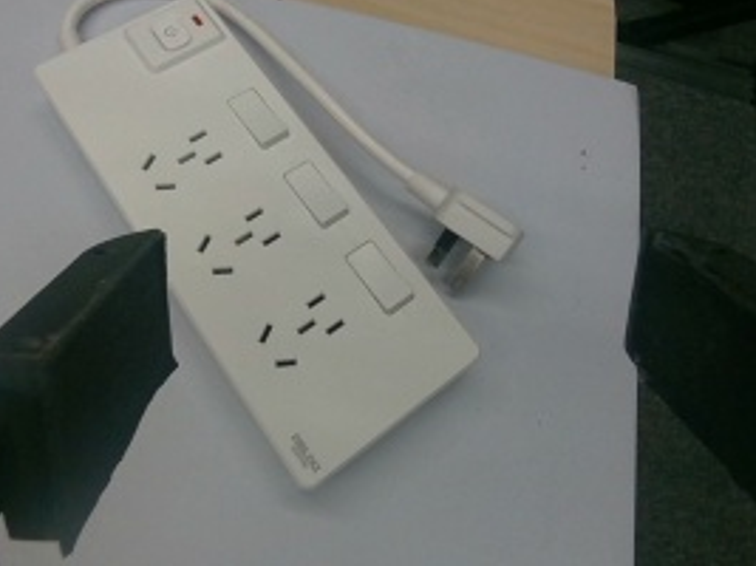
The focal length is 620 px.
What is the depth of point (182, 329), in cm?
25.6
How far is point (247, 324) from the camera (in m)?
0.235
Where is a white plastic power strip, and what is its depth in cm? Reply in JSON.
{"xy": [341, 343], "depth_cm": 23.5}
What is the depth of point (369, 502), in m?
0.237
